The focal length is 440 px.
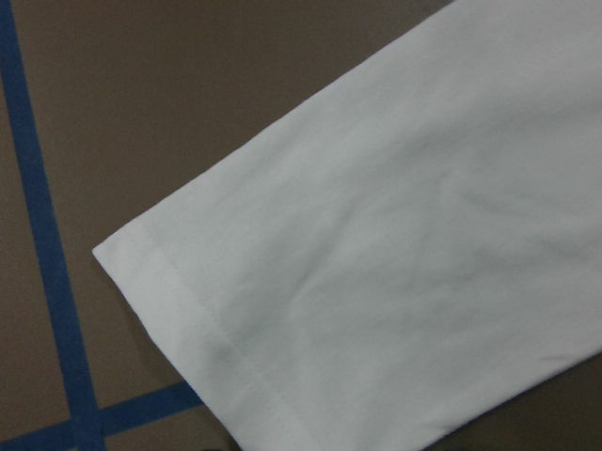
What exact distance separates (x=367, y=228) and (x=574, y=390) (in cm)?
9.5

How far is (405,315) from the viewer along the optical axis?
16.3cm

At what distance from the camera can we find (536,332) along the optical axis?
0.529 ft

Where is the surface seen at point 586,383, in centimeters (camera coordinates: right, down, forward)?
(10.4, 5.7, 15.8)

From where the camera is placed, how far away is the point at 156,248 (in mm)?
168

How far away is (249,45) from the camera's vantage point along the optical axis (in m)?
0.189

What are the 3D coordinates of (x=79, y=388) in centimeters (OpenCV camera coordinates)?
(-8.1, 5.8, 15.9)

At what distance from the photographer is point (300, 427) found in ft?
0.502

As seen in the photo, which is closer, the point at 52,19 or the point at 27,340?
the point at 27,340

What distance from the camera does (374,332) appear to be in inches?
6.34

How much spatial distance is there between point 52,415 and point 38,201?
8.2 cm

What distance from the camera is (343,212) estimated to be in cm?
17.2

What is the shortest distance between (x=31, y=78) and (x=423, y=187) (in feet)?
0.561

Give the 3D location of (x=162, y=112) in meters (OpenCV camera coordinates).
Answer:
(-0.058, -0.048, 0.182)

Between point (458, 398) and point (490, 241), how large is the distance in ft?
0.195

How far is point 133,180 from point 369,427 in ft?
0.424

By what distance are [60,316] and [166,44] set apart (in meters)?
0.120

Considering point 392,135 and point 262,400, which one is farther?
point 392,135

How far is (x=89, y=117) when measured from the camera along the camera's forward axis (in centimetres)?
18.2

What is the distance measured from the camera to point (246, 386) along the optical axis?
0.157 meters
